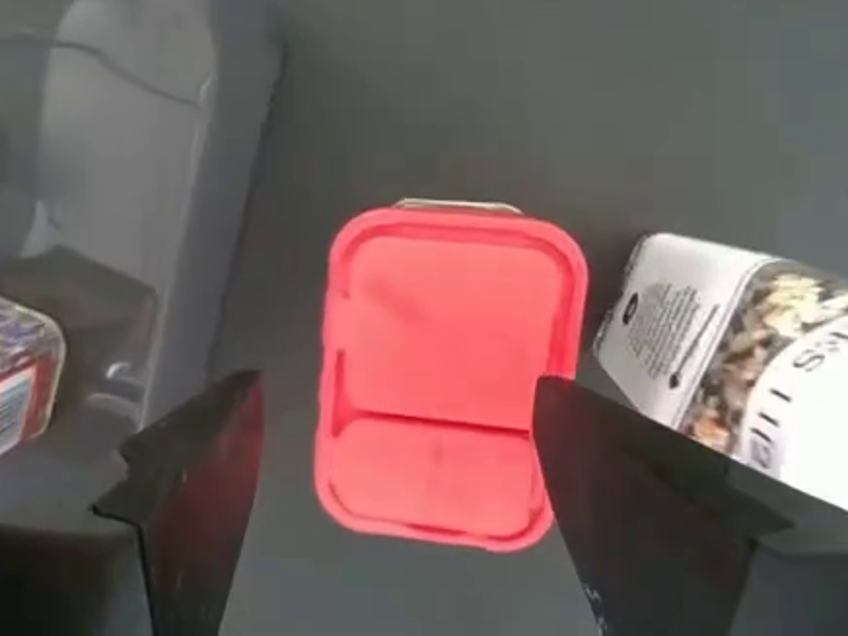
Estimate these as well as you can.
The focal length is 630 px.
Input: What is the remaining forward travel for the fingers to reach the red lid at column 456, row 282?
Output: 1.2 centimeters
